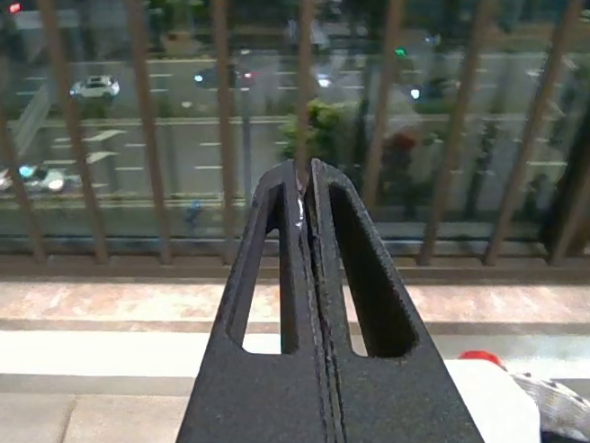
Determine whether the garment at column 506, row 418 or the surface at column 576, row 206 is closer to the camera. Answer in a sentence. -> Of the garment at column 506, row 418 and the surface at column 576, row 206, the lower depth value goes to the garment at column 506, row 418.
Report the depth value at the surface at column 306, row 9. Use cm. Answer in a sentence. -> The surface at column 306, row 9 appears at a camera distance of 84.2 cm.
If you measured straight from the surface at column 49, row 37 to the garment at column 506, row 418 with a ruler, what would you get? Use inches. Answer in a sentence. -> A straight line from the surface at column 49, row 37 to the garment at column 506, row 418 would be 34.1 in long.
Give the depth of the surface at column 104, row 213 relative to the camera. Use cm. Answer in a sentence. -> Along the camera's viewing axis, the surface at column 104, row 213 is 109.9 cm out.
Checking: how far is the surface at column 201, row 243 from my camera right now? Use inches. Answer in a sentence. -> The surface at column 201, row 243 is at a depth of 44.6 in.
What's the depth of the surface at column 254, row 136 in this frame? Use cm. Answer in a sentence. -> Along the camera's viewing axis, the surface at column 254, row 136 is 99.2 cm out.
